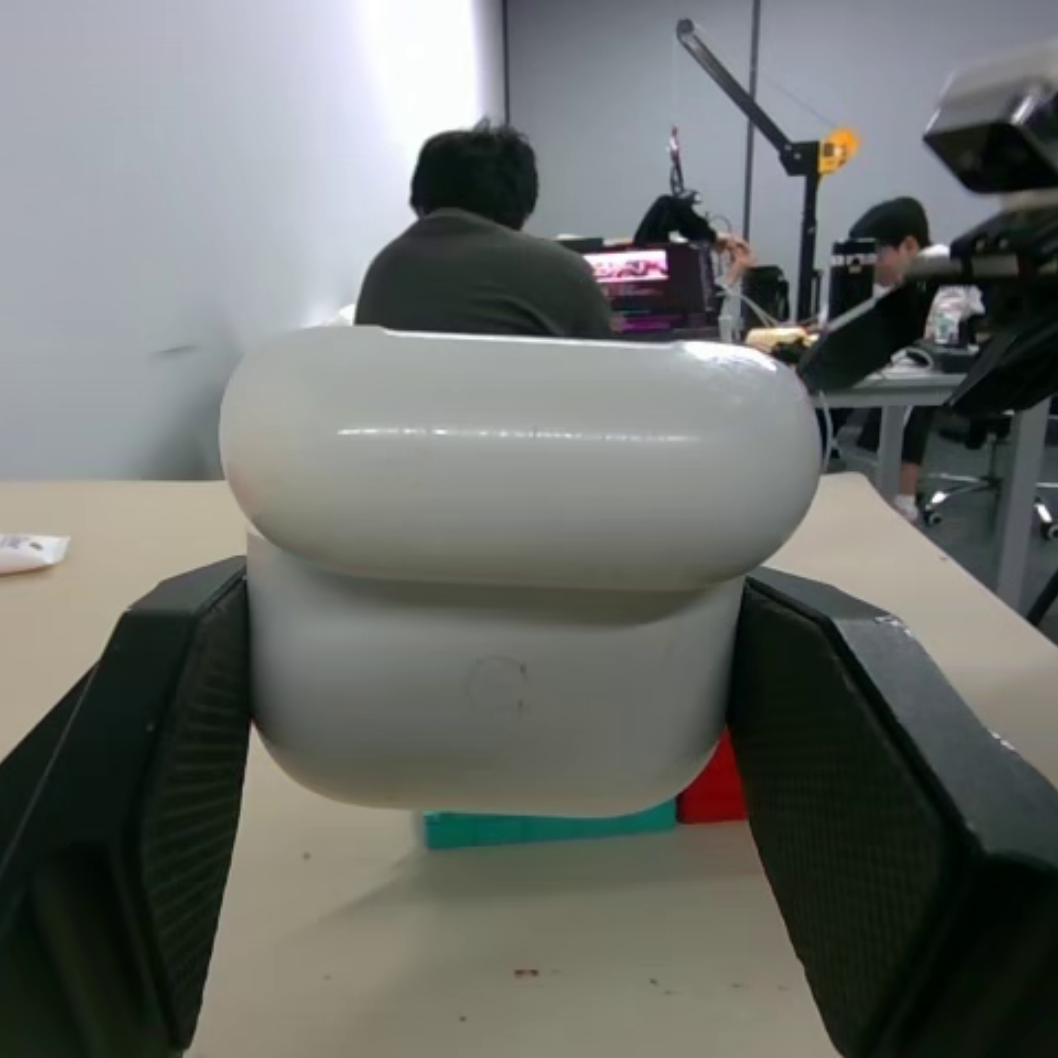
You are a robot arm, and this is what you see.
In this image, is the case narrower than 2cm? Write 1 for yes and 0 for no.
0
What is the depth value of the case (centimetres)?
8
